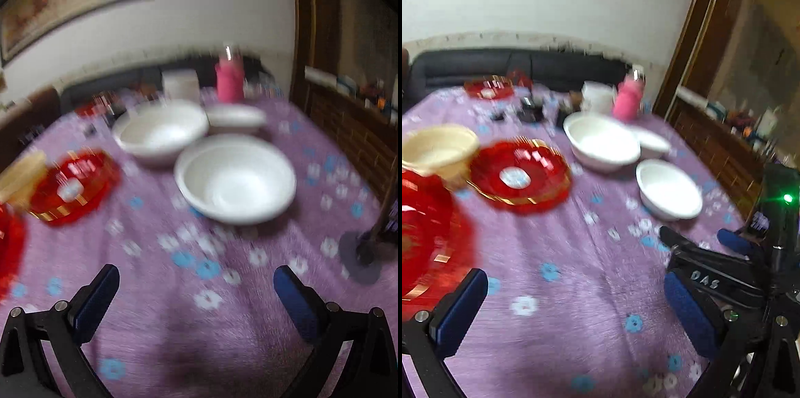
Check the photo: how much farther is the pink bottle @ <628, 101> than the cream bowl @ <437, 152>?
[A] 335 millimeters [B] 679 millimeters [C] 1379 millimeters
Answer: A
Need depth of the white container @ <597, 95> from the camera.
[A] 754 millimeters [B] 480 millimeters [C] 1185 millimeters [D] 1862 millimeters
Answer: B
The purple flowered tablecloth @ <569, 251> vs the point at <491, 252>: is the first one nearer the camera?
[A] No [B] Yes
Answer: A
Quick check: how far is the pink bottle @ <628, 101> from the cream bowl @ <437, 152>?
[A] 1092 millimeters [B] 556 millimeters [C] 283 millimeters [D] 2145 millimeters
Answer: B
